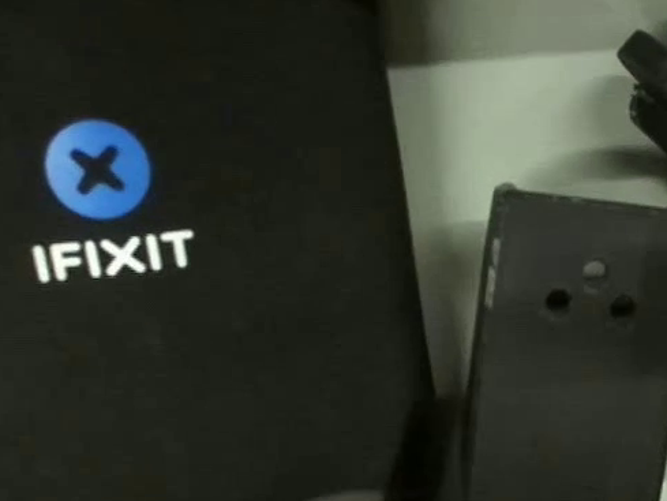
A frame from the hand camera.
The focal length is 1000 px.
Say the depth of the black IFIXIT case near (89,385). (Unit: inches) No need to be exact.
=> 10in
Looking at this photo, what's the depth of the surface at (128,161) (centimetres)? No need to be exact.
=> 23cm
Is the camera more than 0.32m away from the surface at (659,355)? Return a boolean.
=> false
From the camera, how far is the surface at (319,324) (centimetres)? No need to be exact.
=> 24cm
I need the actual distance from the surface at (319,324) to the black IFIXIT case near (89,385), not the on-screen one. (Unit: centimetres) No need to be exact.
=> 5cm
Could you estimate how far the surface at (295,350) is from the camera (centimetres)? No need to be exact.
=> 24cm
